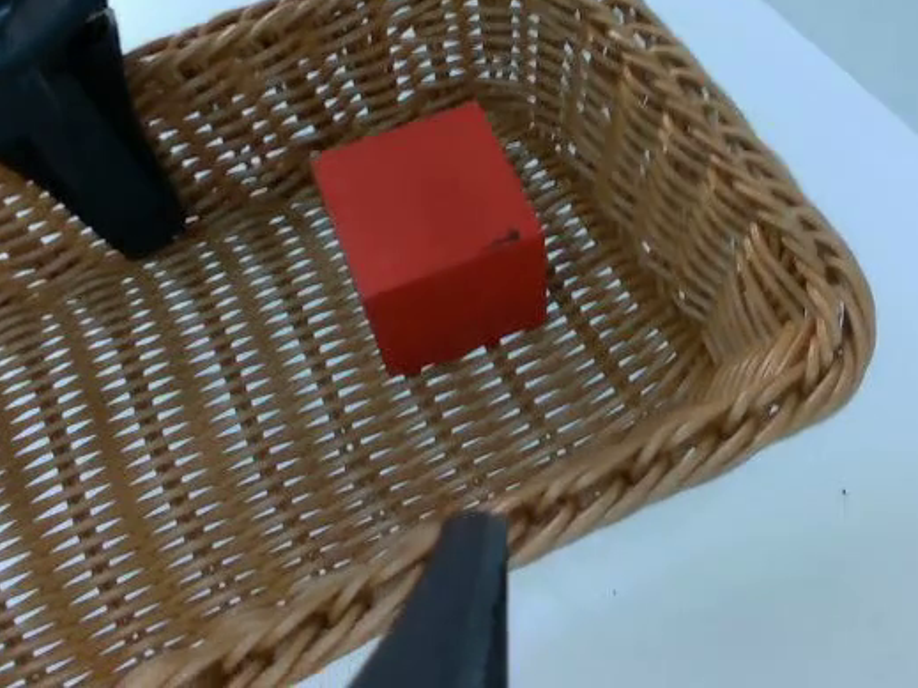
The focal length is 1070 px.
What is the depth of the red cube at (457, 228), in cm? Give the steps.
True size ≈ 5.1 cm
Endpoints: (351, 270), (529, 201)
Apparent size = √((529 - 351)² + (270 - 201)²) = 191 px
Distance from the camera = focal length · true size / apparent size = 1070 · 5.1 / 191 = 28.6 cm
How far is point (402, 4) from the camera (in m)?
0.34
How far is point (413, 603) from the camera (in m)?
0.09
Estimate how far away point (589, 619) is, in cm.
52.8
